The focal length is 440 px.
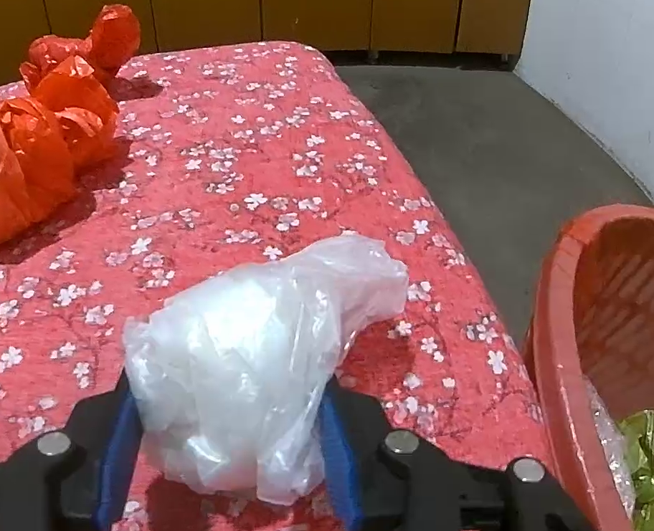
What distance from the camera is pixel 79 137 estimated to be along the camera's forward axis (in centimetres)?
19.5

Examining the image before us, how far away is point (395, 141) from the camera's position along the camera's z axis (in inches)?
48.47

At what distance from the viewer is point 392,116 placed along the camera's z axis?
4.378 feet

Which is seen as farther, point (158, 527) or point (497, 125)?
point (497, 125)

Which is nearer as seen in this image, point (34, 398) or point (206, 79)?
point (34, 398)

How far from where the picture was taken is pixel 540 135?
1369 mm

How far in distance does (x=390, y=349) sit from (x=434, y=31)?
1.733 meters

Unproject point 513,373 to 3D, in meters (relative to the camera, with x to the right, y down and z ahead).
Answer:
(0.075, 0.042, 0.159)

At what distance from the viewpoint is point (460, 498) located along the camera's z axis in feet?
0.237

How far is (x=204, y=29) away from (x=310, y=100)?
132.1 cm

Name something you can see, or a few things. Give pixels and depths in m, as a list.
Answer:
- orange-red basket (561, 302): 0.179 m
- crumpled white plastic bag (267, 337): 0.095 m

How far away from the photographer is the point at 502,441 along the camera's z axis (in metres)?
0.138

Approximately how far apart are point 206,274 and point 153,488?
3.62 inches

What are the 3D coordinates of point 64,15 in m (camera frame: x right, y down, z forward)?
(-0.849, -0.871, 1.128)

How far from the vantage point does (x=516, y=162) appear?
1225 mm

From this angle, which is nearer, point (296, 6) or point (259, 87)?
point (259, 87)

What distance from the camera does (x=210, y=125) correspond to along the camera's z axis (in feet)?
0.874
